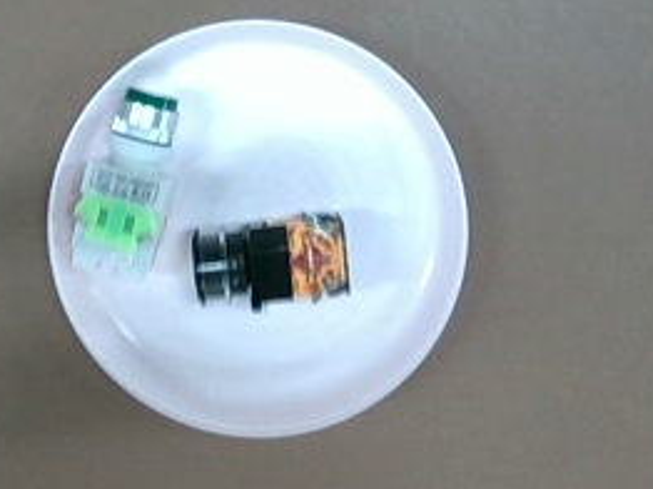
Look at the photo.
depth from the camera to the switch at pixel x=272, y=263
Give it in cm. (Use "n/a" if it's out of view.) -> 41.6
